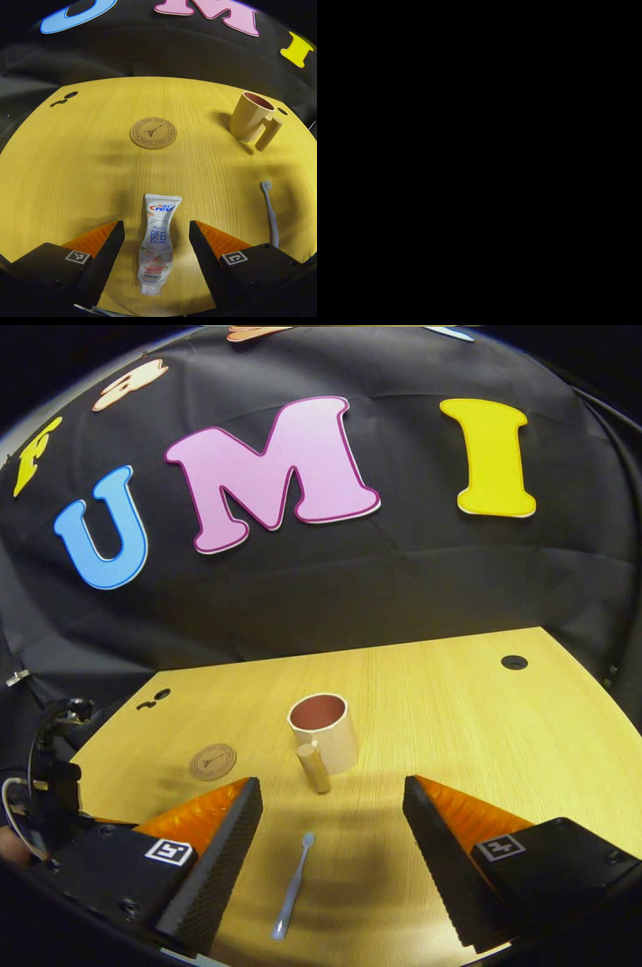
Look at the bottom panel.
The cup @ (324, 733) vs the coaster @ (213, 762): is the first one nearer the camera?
yes
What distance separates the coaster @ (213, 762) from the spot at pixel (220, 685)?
0.277 m
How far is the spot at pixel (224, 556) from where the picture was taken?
0.527 m
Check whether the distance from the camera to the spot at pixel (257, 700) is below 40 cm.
no
